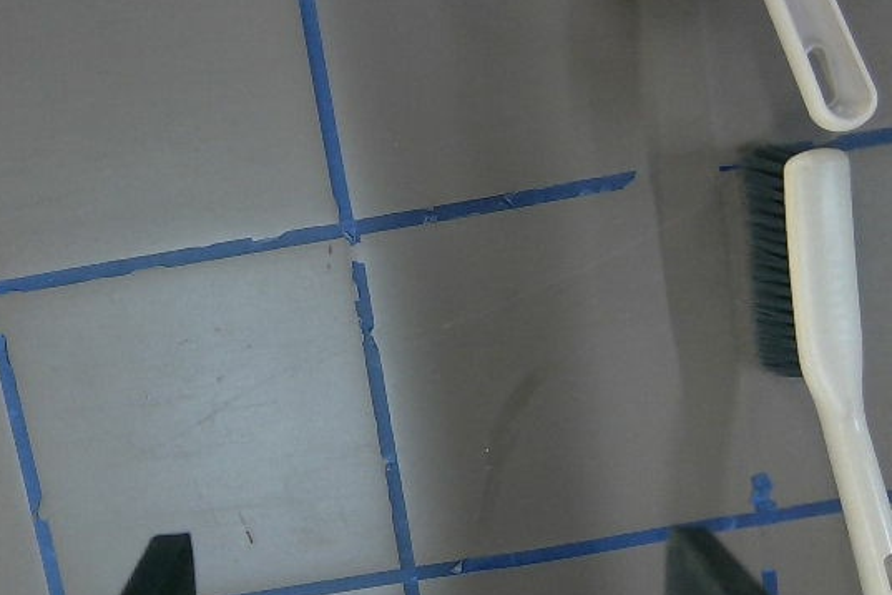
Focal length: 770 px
left/right distance from the fingertips to the brush at x=826, y=373
In inches, please. No need to be exact. Use a full sentence.

The sideways correction needed to align the end effector with the brush at x=826, y=373 is 10 inches to the right.

Estimate depth: the brush at x=826, y=373. In inches, please. No need to be exact. Use a full sentence.

The photo places the brush at x=826, y=373 at a depth of 18 inches.

